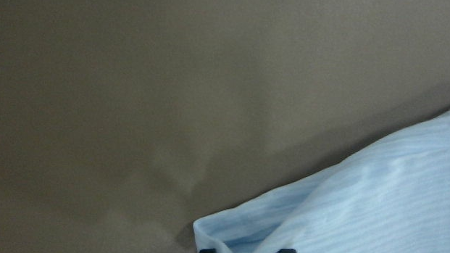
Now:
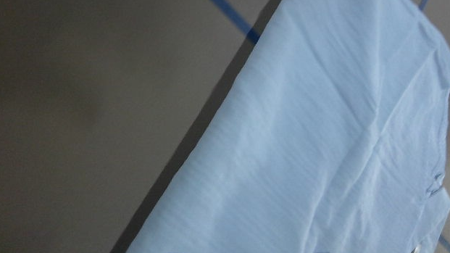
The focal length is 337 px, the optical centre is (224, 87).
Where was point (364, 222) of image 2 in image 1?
out of view
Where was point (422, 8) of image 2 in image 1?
out of view
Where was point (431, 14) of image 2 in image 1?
out of view
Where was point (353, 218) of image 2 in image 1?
out of view
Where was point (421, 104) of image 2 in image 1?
out of view
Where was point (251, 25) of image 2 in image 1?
out of view
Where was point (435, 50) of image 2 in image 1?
out of view
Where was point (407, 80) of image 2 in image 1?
out of view
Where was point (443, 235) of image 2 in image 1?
out of view
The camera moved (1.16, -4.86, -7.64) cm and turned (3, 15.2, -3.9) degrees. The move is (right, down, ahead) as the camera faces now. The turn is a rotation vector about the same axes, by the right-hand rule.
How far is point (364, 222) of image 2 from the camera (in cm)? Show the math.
Match in image 1: out of view, so can't triangulate
Depth ≈ 36.3 cm
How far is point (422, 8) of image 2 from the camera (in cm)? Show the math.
Match in image 1: out of view, so can't triangulate
Depth ≈ 41.4 cm
